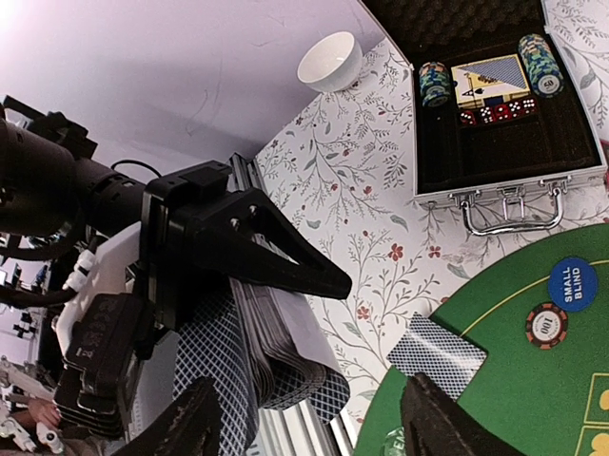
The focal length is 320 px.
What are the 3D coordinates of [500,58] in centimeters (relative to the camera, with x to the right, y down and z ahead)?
(23.9, -20.6, 31.2)

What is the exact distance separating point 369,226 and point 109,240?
0.31m

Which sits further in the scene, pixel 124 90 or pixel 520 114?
pixel 124 90

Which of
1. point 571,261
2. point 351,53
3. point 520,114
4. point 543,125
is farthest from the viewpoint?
point 351,53

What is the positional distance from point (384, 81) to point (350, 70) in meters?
0.06

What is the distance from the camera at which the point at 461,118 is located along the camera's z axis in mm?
334

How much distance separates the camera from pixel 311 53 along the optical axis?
52.2 centimetres

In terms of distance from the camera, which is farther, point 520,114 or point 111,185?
point 520,114

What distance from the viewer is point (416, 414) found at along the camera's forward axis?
0.266 feet

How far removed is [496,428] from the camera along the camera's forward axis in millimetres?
212

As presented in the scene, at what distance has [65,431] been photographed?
67.4cm

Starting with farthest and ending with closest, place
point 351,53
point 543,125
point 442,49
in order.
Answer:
point 351,53
point 442,49
point 543,125

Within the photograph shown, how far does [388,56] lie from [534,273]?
1.353 ft

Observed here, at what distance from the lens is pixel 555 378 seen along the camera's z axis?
19.7 centimetres

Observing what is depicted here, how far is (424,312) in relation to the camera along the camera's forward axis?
1.003 feet

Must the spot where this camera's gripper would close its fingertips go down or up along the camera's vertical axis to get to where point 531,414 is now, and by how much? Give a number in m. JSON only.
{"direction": "down", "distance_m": 0.109}

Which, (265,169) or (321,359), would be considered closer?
(321,359)

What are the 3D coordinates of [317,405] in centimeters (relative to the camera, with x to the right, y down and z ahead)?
(0.5, 8.2, 13.3)

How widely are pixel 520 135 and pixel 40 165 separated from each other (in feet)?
1.34

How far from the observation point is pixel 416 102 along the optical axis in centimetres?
37.5

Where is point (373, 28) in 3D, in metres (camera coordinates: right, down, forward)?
(0.131, -0.385, 0.544)

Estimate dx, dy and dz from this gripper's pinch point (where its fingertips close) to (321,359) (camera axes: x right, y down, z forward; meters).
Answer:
(0.004, -0.002, 0.021)

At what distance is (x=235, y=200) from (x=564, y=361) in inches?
11.32

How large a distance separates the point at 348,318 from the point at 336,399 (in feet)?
0.79

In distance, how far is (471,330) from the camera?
0.27 metres

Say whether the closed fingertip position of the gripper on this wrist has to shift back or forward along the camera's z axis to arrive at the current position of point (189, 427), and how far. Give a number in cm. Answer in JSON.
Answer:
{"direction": "back", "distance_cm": 2.3}

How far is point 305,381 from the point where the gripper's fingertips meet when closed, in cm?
3.4
